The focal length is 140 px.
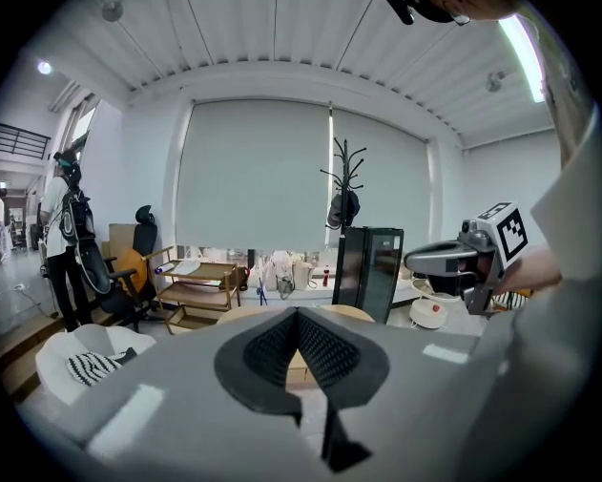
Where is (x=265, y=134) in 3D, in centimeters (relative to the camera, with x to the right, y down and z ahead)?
(-40.2, -122.8, 139.8)

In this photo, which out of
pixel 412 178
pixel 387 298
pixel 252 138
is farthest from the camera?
pixel 412 178

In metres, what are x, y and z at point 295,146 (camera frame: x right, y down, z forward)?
(-0.062, -1.082, 1.470)

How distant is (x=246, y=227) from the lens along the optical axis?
151.1 centimetres

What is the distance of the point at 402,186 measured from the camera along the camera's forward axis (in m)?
1.741

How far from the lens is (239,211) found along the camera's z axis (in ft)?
4.849

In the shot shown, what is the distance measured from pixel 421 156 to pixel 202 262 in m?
3.325

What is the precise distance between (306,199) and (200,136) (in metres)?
1.521

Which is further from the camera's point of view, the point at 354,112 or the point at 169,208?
the point at 354,112

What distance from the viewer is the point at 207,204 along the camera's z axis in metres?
1.409

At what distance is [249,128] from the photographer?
135.8cm

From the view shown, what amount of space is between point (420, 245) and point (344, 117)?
86.12 inches

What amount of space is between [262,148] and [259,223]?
860 millimetres

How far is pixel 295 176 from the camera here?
1.516 m

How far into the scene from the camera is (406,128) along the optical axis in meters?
1.593

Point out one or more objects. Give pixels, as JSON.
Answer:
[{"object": "tabletop", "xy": [350, 312]}]

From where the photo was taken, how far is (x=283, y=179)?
4.935 ft

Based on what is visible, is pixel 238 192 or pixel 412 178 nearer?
pixel 238 192
